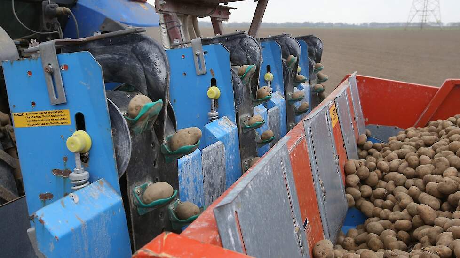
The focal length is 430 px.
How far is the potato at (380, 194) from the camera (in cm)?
302.5
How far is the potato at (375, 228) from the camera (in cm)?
266.0
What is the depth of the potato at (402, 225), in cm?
260.7
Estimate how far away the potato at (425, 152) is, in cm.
329.1
